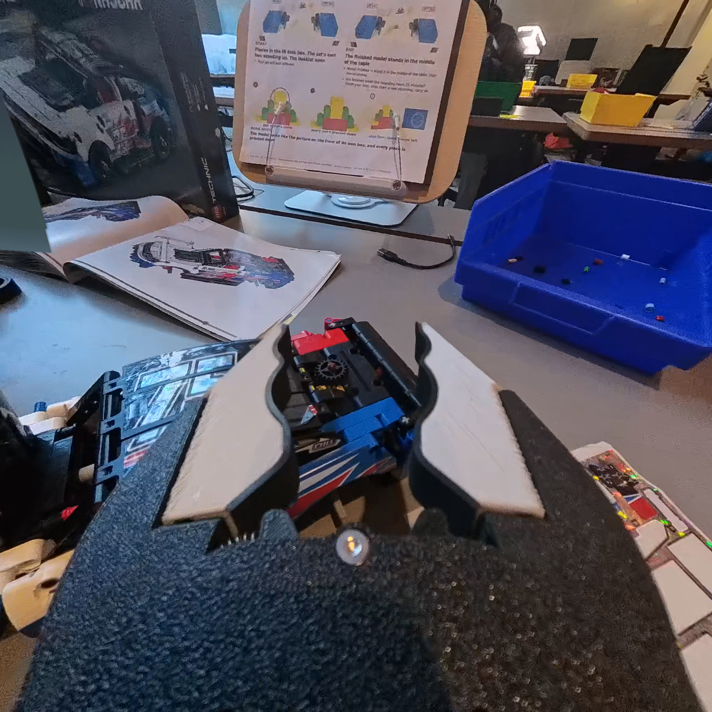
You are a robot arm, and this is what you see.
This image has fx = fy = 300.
- I want to know how far point (494, 442) is from the camera. Report lengths in cm.
- 7.6 centimeters.
- From where this photo was taken, how far away is point (240, 404)? Report lengths in cm.
- 8.7 centimeters.
- What depth would a depth sensor at the camera report for point (606, 113)? Report lengths in cm.
- 130.6 centimeters.
- Work out how far point (151, 147) is from point (306, 577). Report lengths in cm.
- 57.3 centimeters.
- Point (306, 577) is how far from the camera? Report lengths in cm.
- 4.8 centimeters.
- depth of point (151, 147)
Report lengths in cm.
- 42.2 centimeters.
